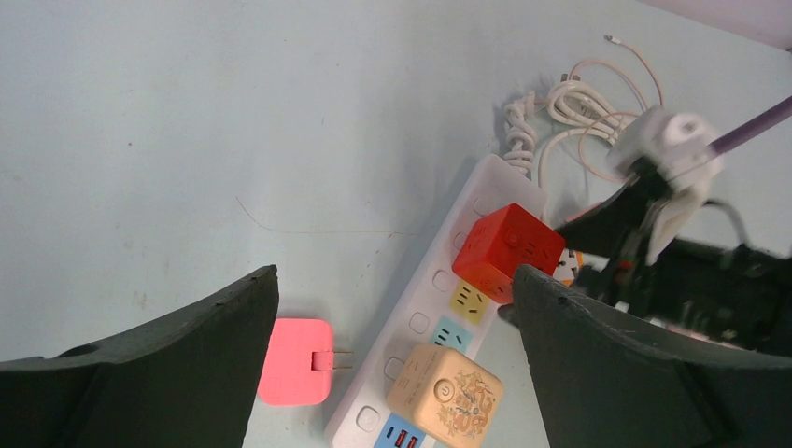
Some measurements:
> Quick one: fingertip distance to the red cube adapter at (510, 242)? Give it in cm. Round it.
19 cm
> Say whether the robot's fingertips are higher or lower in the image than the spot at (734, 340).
higher
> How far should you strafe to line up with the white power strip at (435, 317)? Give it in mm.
right 33 mm
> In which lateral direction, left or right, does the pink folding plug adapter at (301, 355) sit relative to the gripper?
left
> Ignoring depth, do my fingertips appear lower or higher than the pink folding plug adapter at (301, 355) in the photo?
higher
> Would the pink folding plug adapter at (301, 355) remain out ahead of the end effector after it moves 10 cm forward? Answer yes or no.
no
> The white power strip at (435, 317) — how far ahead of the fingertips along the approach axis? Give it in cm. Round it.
8 cm
